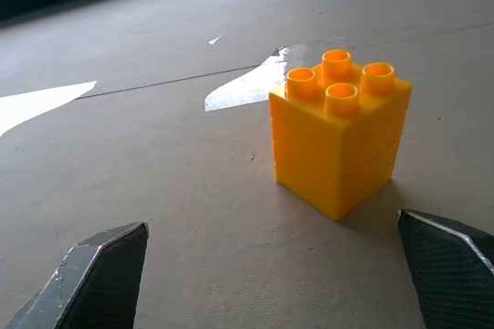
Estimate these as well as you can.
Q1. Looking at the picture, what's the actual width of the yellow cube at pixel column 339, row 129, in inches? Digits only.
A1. 1.8

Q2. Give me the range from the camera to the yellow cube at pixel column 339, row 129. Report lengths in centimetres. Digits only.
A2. 10.3

